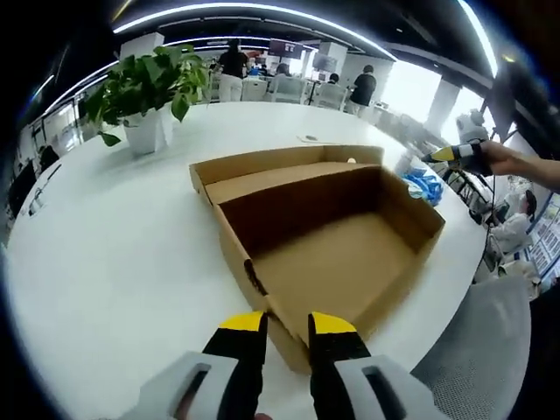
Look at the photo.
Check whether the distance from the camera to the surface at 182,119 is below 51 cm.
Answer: Yes.
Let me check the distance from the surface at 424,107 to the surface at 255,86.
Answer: About 3764 mm.
